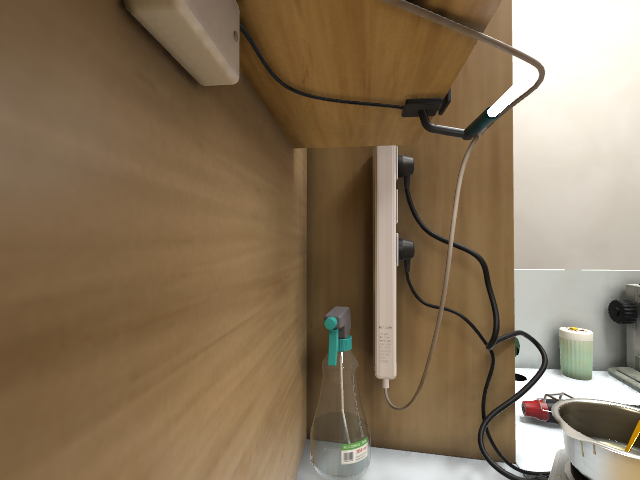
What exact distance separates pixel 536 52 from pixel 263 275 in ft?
5.756

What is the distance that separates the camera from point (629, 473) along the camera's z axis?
0.336 meters

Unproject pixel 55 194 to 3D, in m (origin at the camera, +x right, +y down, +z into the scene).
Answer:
(-0.078, -0.013, 0.098)

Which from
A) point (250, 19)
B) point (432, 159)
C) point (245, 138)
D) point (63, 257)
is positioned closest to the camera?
point (63, 257)

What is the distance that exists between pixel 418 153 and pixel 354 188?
0.390ft

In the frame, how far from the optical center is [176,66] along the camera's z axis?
164 millimetres

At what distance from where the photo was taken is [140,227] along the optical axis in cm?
13.7

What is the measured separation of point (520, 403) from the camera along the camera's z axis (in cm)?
71.3

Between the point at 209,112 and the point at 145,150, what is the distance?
2.86 inches

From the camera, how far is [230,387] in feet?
0.767

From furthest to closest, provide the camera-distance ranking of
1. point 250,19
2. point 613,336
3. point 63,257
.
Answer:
point 613,336 > point 250,19 > point 63,257

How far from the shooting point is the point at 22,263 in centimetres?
8.9

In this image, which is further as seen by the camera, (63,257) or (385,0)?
(385,0)

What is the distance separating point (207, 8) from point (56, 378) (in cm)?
15.1

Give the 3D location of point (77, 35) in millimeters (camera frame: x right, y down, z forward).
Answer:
(-77, -65, 106)

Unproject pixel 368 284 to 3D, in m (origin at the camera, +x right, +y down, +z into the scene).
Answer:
(0.082, 0.075, 0.566)

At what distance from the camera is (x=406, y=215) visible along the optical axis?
55.5 cm

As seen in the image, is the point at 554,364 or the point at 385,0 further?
the point at 554,364

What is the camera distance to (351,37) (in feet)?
0.704

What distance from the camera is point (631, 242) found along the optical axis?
4.651 ft

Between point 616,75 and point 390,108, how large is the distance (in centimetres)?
173.3

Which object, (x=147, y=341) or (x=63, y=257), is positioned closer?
(x=63, y=257)

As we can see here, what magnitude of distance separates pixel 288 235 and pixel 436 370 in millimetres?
334
